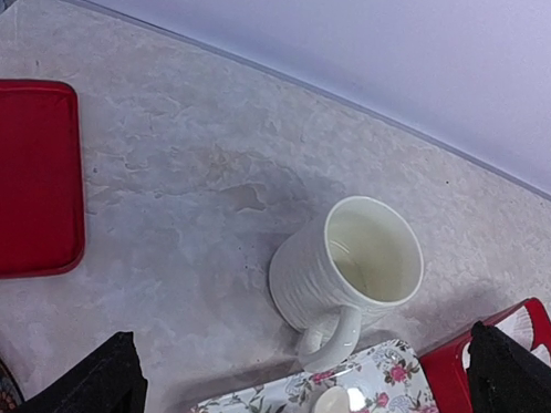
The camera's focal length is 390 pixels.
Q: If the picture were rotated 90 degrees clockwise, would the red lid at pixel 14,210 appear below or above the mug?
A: Above
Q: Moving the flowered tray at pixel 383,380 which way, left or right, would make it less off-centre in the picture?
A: Left
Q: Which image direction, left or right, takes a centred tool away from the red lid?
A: Right
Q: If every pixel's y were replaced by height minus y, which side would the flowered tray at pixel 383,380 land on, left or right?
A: Right
